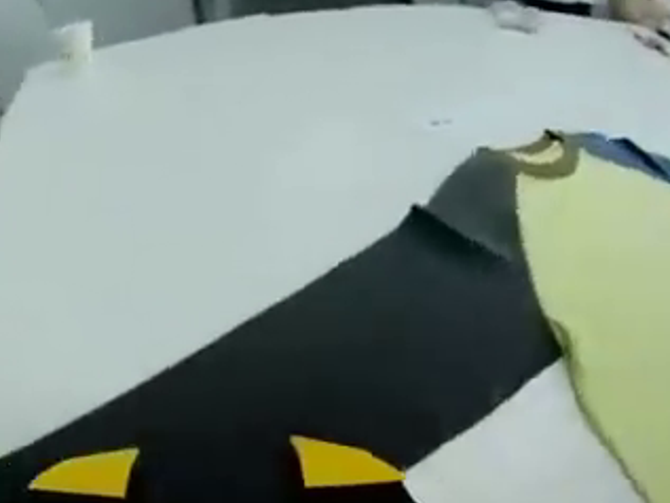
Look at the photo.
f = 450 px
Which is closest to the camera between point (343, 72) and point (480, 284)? point (480, 284)
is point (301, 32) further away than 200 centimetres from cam nope
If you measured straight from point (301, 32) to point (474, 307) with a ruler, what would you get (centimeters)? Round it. 66 centimetres
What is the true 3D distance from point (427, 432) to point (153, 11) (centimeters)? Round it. 254 centimetres
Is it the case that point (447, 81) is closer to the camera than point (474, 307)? nope
